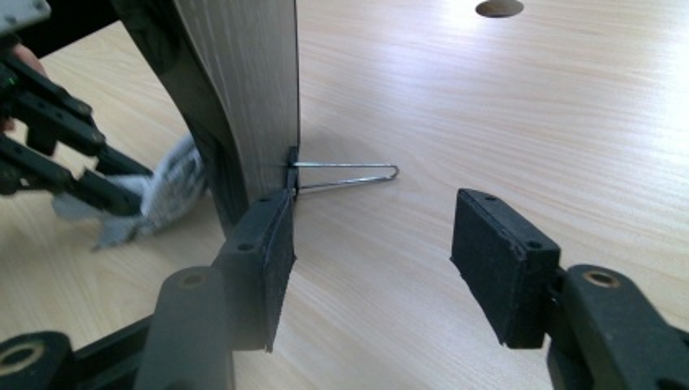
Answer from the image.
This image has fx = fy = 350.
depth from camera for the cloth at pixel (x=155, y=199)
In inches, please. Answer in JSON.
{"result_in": 8.7}
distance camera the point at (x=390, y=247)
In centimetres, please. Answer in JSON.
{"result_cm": 21.2}
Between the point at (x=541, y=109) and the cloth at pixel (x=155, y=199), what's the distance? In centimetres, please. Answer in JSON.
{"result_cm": 28.3}
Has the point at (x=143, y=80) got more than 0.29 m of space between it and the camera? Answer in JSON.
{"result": true}
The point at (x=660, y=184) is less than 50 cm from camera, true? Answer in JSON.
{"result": true}
